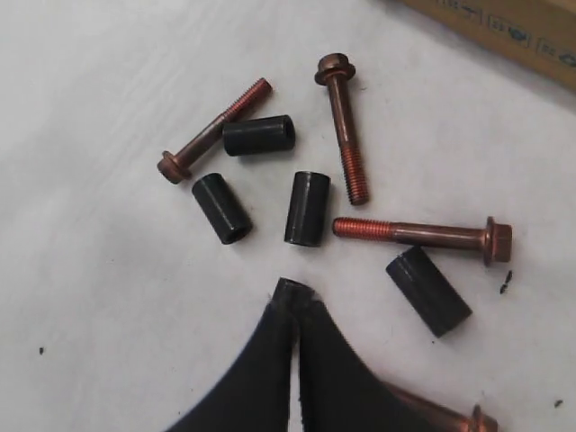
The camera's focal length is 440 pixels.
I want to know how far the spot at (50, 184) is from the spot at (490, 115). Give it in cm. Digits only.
25.2
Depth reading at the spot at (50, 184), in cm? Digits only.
27.4
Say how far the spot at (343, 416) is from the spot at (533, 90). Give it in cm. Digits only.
17.9
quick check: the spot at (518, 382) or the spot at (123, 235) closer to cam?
spot at (518, 382)
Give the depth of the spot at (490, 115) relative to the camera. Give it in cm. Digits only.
19.6
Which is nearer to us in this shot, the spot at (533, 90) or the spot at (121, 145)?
spot at (533, 90)
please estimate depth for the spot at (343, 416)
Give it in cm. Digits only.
6.4
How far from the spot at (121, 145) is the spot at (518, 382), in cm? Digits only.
23.4
